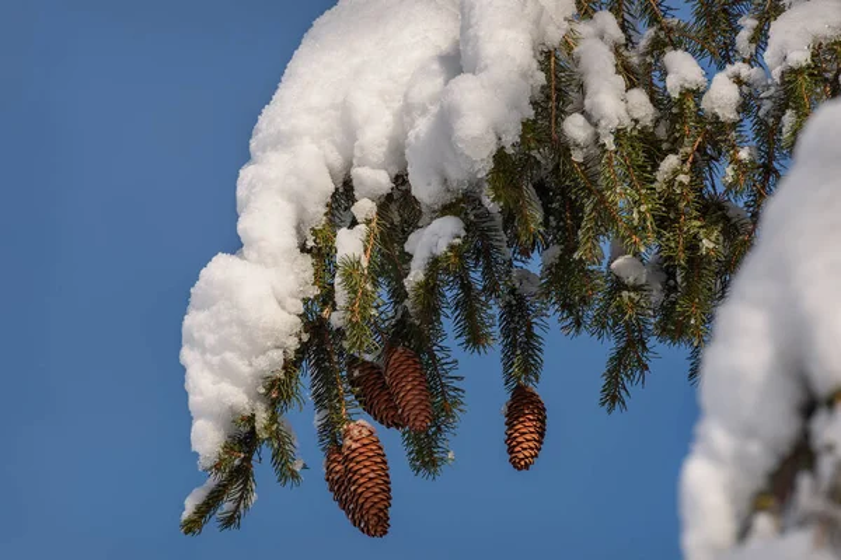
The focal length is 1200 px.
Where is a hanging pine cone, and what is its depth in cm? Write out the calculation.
Position in the image: (366, 479)
Edge pixels: (359, 420), (372, 535)
Size in the image = sqrt((372 - 359)^2 + (535 - 420)^2) = 116 px
Physical size ≈ 11.5 cm
Distance = focal length * physical size / size in the image = 1200 * 11.5 / 116 = 119.0 cm
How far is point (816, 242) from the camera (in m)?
0.673
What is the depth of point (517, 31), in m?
1.206
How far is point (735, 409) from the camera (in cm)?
67.3
